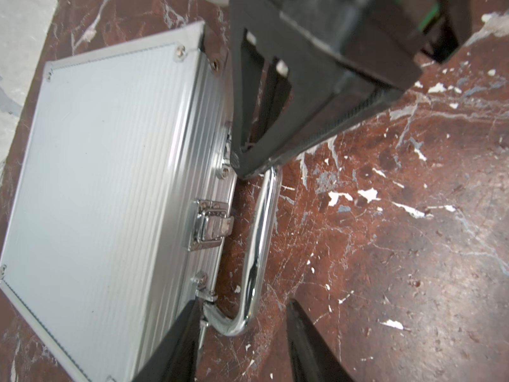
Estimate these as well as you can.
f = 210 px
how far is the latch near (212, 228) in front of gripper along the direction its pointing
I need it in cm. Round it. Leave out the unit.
5

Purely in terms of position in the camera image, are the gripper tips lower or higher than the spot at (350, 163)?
lower

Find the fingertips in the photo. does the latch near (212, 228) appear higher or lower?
higher

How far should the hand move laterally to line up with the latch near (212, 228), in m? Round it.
left 0.02

